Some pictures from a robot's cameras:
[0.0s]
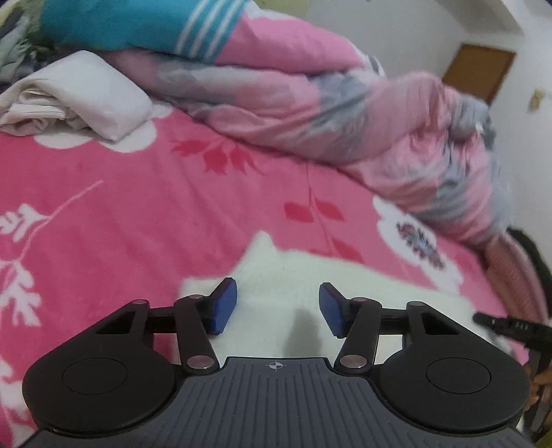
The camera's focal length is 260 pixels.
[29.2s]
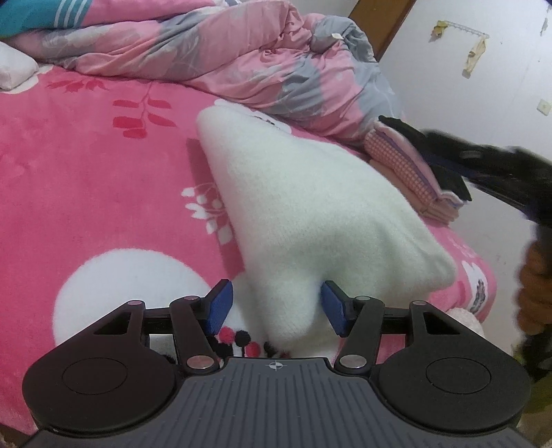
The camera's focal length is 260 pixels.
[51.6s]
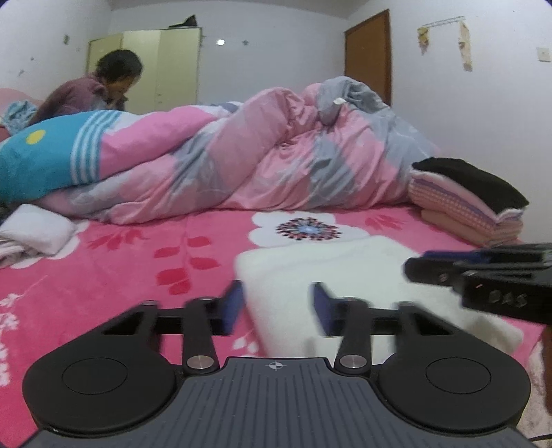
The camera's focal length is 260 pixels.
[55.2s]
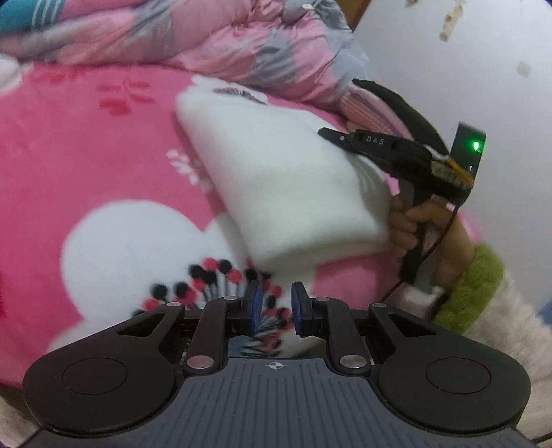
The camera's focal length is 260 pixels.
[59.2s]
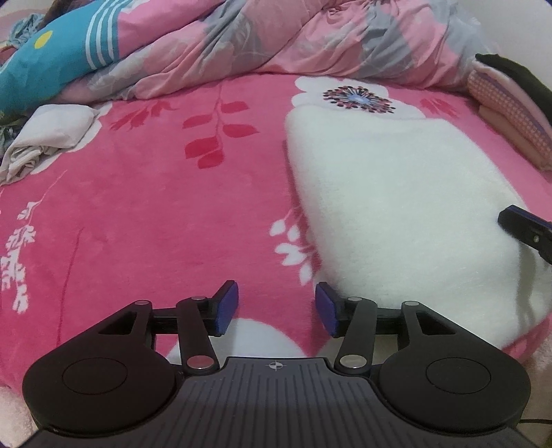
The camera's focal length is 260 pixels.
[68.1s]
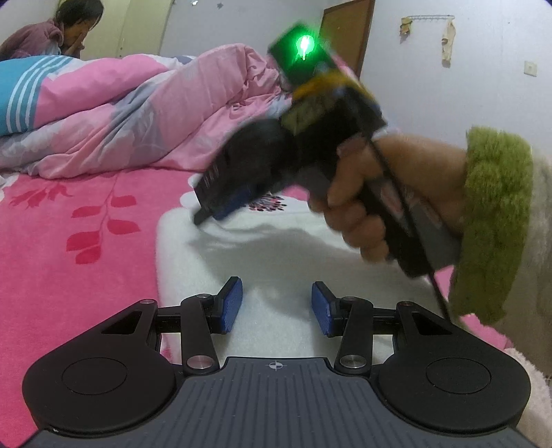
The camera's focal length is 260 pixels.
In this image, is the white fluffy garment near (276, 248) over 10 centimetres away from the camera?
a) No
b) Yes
b) Yes
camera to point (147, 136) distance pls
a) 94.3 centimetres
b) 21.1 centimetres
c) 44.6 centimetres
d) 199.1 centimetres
c) 44.6 centimetres
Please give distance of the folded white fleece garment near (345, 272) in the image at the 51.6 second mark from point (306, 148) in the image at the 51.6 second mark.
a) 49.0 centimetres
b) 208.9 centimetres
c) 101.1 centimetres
a) 49.0 centimetres
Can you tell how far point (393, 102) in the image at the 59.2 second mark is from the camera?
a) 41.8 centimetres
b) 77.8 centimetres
a) 41.8 centimetres
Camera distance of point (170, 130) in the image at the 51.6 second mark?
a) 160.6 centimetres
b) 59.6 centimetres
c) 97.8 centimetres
b) 59.6 centimetres
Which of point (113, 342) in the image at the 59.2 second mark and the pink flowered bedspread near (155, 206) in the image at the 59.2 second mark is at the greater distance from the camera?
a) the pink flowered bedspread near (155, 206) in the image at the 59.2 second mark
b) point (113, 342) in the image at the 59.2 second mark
a) the pink flowered bedspread near (155, 206) in the image at the 59.2 second mark
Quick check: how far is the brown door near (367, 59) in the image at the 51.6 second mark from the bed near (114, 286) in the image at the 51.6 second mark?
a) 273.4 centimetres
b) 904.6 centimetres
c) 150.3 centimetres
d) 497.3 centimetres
a) 273.4 centimetres
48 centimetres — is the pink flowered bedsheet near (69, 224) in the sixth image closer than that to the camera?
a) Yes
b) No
a) Yes
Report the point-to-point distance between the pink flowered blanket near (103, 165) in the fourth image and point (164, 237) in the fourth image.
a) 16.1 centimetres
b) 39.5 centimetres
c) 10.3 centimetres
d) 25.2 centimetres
c) 10.3 centimetres
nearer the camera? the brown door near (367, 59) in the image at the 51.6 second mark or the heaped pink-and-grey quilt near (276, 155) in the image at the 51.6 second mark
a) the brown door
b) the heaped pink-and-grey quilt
b) the heaped pink-and-grey quilt
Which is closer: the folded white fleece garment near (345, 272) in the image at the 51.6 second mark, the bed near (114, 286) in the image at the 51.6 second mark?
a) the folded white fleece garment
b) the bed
a) the folded white fleece garment
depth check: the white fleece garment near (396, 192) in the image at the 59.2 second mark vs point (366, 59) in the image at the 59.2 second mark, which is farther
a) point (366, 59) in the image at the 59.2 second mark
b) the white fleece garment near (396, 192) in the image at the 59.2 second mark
a) point (366, 59) in the image at the 59.2 second mark
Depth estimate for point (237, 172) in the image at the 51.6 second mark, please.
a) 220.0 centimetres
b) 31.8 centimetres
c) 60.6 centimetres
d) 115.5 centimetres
c) 60.6 centimetres
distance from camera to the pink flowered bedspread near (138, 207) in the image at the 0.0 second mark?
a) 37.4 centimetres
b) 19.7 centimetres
b) 19.7 centimetres
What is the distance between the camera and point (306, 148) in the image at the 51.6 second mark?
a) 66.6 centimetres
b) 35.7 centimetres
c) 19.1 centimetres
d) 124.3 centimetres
a) 66.6 centimetres
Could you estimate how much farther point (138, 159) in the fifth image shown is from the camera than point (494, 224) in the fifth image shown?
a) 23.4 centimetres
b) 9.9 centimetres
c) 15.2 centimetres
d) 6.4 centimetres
c) 15.2 centimetres
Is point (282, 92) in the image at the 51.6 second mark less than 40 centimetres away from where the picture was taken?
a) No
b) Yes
a) No
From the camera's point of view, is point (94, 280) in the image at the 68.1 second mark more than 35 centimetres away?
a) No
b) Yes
a) No
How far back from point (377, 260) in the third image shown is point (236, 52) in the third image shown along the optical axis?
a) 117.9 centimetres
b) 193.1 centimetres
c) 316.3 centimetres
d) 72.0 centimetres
b) 193.1 centimetres
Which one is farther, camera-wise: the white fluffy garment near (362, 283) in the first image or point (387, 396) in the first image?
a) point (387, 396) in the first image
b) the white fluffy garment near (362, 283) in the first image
b) the white fluffy garment near (362, 283) in the first image
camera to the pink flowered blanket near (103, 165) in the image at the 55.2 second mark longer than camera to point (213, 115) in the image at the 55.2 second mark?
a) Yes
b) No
b) No
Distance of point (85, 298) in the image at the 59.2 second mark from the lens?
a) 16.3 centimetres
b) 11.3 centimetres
a) 16.3 centimetres
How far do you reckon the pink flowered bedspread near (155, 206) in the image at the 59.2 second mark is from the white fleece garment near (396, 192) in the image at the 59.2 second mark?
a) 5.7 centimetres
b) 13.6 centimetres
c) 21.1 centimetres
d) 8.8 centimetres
c) 21.1 centimetres
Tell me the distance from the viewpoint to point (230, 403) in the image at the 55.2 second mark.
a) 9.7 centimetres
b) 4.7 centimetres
b) 4.7 centimetres
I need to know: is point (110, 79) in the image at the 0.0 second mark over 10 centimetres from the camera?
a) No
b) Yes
b) Yes
